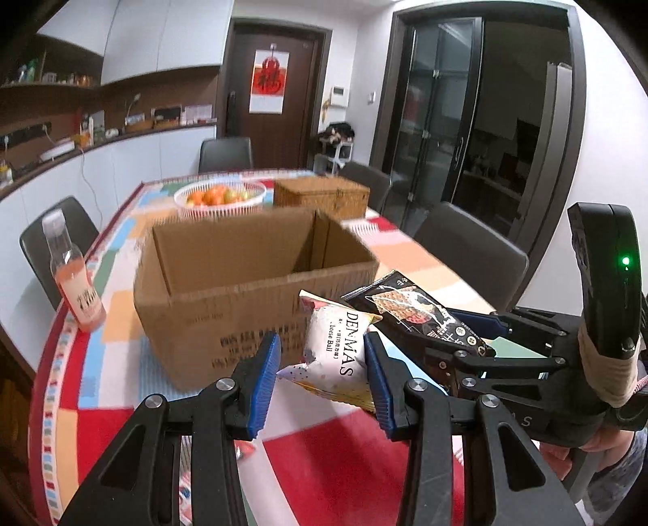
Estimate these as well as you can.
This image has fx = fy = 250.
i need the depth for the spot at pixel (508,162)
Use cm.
231.8 cm
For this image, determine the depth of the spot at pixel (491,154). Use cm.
250.5 cm
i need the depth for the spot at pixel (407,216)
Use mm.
1845 mm
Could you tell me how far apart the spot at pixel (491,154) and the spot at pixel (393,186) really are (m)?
2.037 m
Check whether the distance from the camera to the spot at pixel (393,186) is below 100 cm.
no
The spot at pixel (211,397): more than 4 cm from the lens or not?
yes
